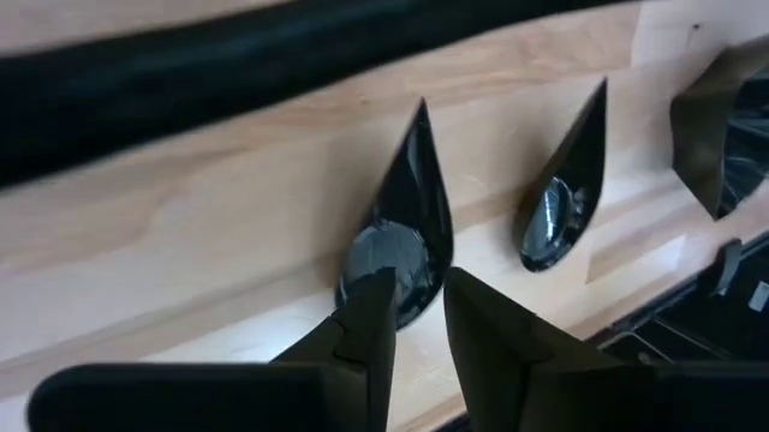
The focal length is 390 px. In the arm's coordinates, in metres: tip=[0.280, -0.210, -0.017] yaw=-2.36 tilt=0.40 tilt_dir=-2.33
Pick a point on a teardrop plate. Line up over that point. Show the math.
Teardrop plate: at (403, 234)
Going straight down, the gripper lands at: (379, 246)
Offset right in the image ≈ 0.008 m
Offset up in the image ≈ 0.004 m
Image right, in the arm's axes = (cos(yaw), sin(yaw)) = (cos(-2.36), sin(-2.36)) = (-0.710, -0.704)
Image up, in the arm's axes = (-sin(yaw), cos(yaw)) = (0.704, -0.710)
Move = offset right × image right + offset up × image up = 0.008 × (-0.710, -0.704) + 0.004 × (0.704, -0.710) = (-0.003, -0.008) m
Goal = tip + move = (0.280, -0.210) + (-0.003, -0.008) = (0.277, -0.218) m
Length of the move = √((-0.003)² + (-0.008)²) = 0.009 m
Lined up before the move (within 0.02 m)? 0.009 < 0.02, so yes
